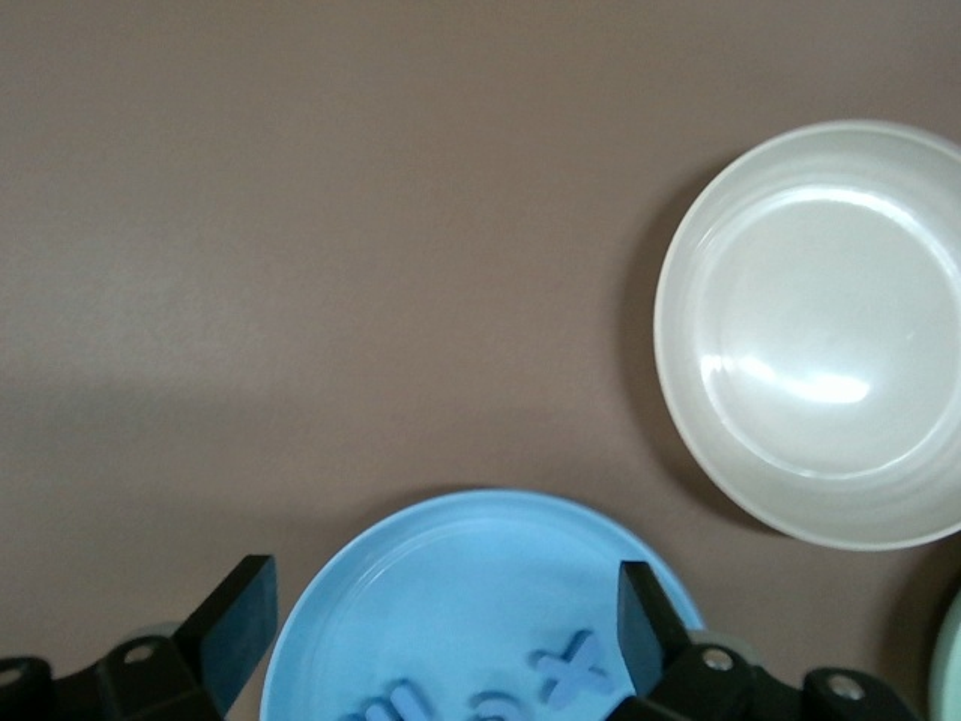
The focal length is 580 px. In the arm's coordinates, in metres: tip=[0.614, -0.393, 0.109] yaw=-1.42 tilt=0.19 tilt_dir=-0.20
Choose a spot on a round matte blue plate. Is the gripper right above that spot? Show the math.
Round matte blue plate: at (452, 565)
Going straight down, the gripper lands at: (448, 526)
Error right in the image ≈ 0.002 m
Error up in the image ≈ -0.020 m
Image right, in the arm's axes = (cos(yaw), sin(yaw)) = (cos(-1.42), sin(-1.42)) = (0.150, -0.989)
Image up, in the arm's axes = (-sin(yaw), cos(yaw)) = (0.989, 0.150)
Move = error right × image right + error up × image up = 0.002 × (0.150, -0.989) + (-0.020) × (0.989, 0.150) = (-0.019, -0.005) m
New position = tip + move = (0.614, -0.393) + (-0.019, -0.005) = (0.595, -0.398) m
Distance to move = √((-0.019)² + (-0.005)²) = 0.01965 m
Lined up (within 0.02 m)? 0.01965 < 0.02, so yes
